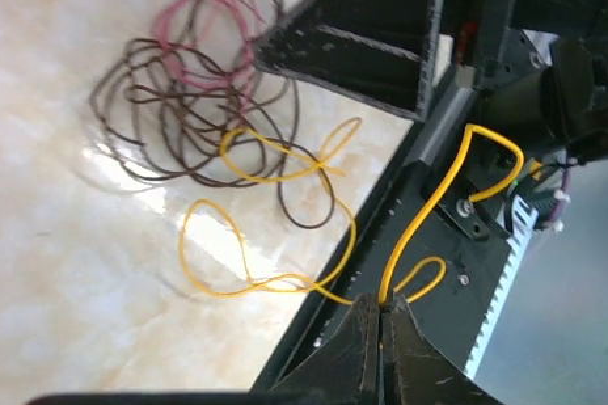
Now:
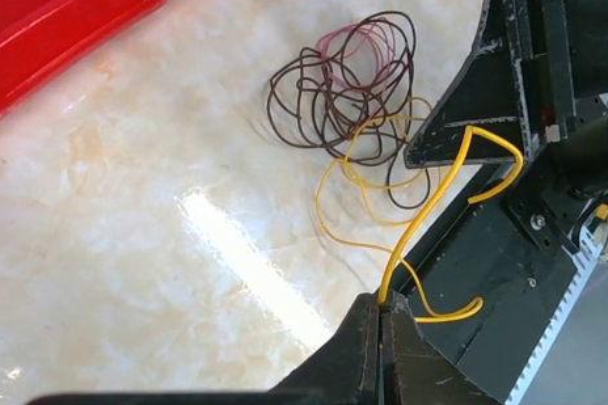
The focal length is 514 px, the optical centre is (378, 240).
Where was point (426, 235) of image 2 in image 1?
[337, 249]
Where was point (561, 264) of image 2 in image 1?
[494, 249]
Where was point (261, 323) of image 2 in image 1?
out of view
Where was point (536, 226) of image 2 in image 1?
[463, 213]
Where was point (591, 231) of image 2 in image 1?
[524, 198]
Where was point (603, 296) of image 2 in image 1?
[540, 269]
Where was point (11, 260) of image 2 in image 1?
out of view
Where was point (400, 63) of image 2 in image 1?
hidden
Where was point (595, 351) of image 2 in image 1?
[534, 332]
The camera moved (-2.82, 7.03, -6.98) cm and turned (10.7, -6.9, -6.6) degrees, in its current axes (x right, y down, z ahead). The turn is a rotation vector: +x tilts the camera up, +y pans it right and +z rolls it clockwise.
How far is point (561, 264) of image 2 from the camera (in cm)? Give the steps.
Same point in image 1: (494, 249)
Lens distortion: small
Without the rotation = (494, 249) rotated by (-10.7, 6.9, 6.6) degrees = (557, 366)
Disparity in y = 366 - 264 = 102 px
Pixels from centre = 366 - 240 = 126 px
Depth = (focal length · move down - pixels from centre · move ahead) / disparity = (514 · 7.03 - 126 · (-6.98)) / 102 = (3613.42 - (-879.48)) / 102 = 4492.9 / 102 = 44.0 cm
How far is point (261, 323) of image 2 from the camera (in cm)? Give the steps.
Same point in image 1: out of view, so can't triangulate
Depth ≈ 30.3 cm
